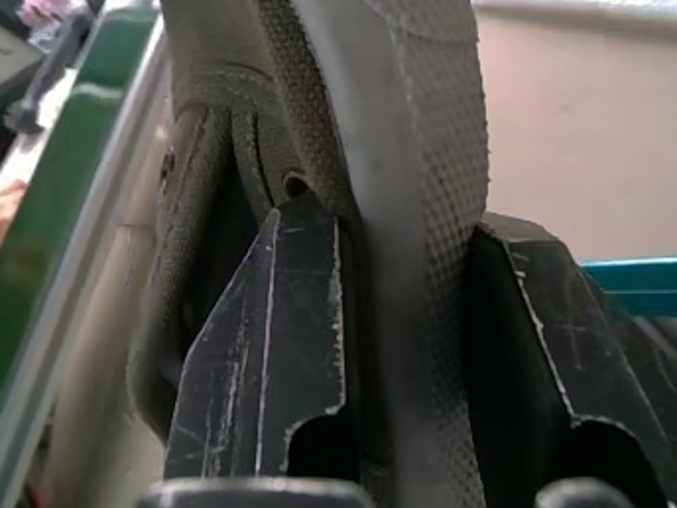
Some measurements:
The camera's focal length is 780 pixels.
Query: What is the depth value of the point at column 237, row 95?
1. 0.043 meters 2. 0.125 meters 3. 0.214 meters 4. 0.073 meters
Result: 2.
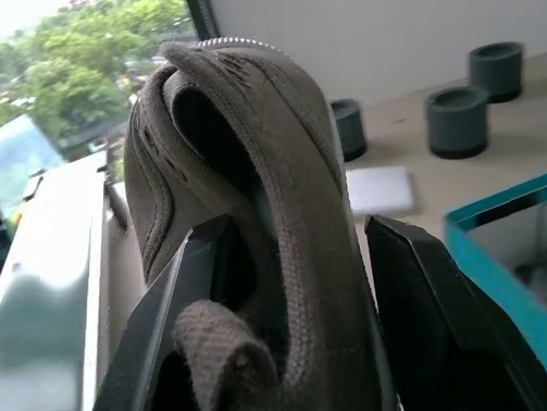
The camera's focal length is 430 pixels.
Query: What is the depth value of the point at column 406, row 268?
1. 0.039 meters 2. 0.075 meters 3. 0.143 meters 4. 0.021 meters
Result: 2.
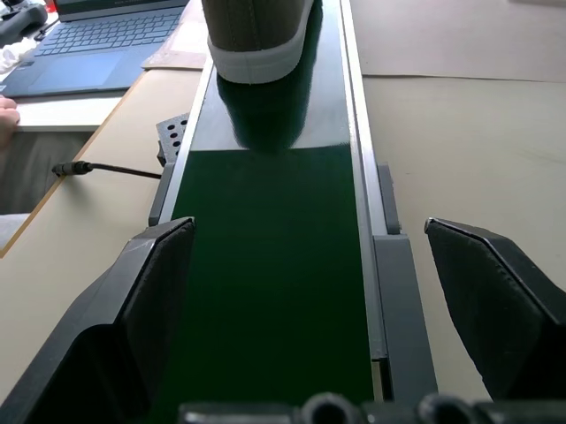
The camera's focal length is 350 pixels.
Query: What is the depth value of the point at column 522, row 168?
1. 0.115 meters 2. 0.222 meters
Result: 2.
